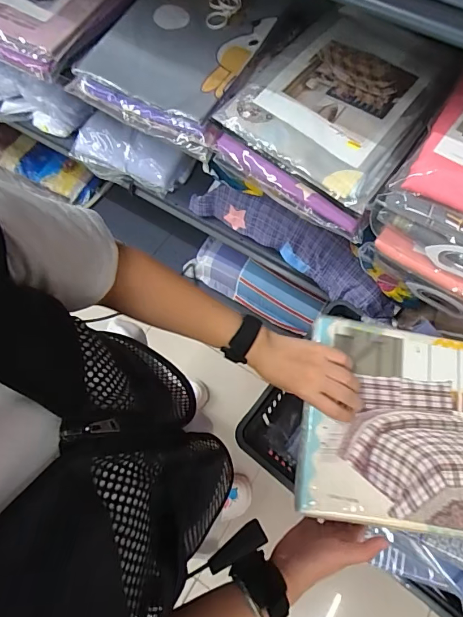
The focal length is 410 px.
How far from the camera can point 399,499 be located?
18.37 inches

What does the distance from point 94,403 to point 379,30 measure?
797 millimetres

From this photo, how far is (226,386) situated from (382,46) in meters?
1.11

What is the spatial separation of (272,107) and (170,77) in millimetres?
223

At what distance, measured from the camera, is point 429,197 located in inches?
21.16

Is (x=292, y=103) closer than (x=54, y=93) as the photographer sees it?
Yes

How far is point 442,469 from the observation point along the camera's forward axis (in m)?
0.48

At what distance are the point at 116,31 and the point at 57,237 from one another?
677 mm

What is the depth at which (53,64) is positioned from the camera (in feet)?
2.75

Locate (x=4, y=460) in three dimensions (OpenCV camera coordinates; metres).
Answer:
(-0.117, 0.079, 0.220)

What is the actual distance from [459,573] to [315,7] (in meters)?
0.95

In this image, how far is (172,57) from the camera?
30.27 inches

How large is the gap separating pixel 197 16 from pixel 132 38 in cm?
13.7

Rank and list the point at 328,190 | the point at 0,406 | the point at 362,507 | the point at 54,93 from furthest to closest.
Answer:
the point at 54,93, the point at 328,190, the point at 362,507, the point at 0,406

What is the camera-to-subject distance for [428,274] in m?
0.60

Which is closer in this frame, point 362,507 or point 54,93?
point 362,507

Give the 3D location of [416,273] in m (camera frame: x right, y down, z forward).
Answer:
(0.285, -0.054, 0.612)

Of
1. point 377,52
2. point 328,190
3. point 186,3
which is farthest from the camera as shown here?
point 186,3

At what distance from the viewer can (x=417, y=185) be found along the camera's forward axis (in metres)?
0.54

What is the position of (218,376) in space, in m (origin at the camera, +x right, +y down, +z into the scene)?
(-0.043, 0.244, 1.486)

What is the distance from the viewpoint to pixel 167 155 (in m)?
1.10

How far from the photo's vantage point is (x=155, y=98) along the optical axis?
2.394 ft

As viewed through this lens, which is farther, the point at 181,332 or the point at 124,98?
the point at 124,98
